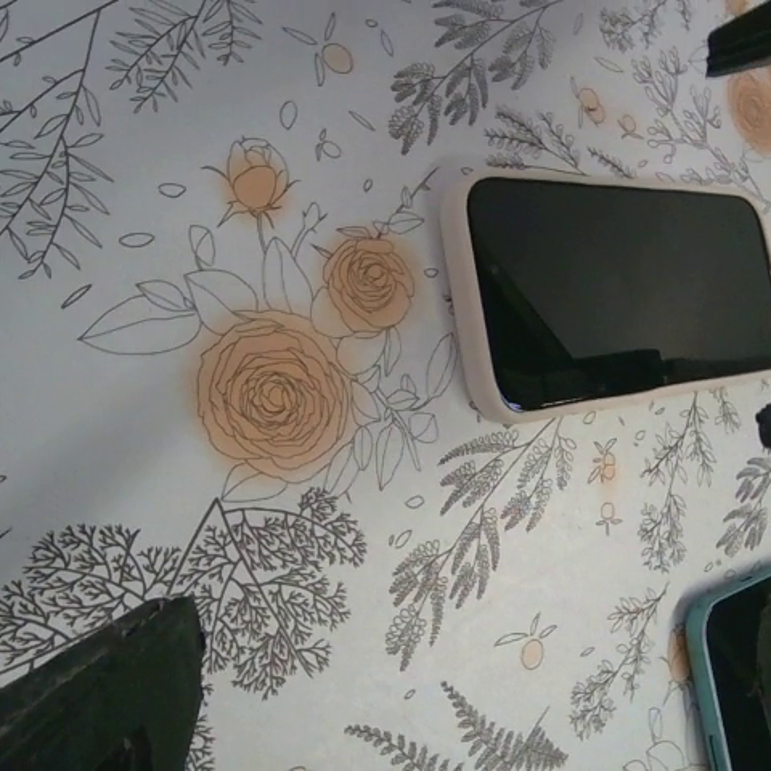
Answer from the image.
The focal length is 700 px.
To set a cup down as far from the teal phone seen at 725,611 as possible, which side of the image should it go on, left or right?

left

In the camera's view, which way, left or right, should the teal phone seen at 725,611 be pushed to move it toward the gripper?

left

